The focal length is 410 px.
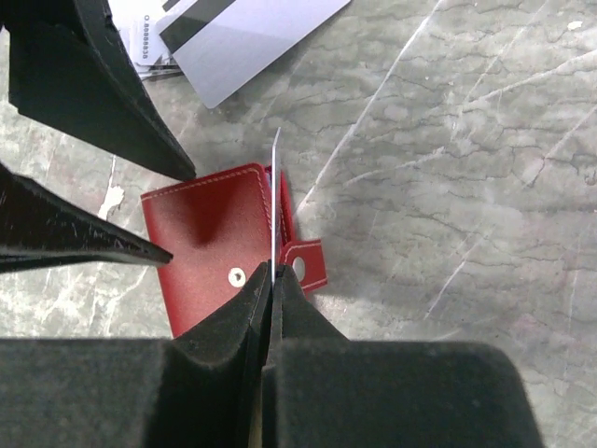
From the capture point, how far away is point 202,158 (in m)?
0.216

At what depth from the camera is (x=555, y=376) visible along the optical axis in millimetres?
170

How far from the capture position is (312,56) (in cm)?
19.2

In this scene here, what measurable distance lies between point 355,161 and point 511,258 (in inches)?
3.11

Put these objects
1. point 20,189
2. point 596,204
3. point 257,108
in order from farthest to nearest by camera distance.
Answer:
point 257,108, point 596,204, point 20,189

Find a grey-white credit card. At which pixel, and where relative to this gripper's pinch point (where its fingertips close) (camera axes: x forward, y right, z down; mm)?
[274, 187], offset (33, -2, -34)

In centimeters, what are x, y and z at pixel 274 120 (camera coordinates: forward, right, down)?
(20.2, -1.2, -5.1)

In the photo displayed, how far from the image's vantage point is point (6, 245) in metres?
0.096

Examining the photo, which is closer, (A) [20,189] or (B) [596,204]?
(A) [20,189]

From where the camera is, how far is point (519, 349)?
0.571 feet

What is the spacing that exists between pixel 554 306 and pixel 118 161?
233mm

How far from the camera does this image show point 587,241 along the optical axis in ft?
0.534

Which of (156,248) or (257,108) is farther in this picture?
(257,108)

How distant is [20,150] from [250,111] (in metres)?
0.168

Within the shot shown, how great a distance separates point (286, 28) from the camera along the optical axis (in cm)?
19.0

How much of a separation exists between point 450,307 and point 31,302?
265mm

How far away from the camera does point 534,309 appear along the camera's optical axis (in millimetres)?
171

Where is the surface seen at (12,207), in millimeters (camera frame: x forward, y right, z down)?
(96, -69, -4)
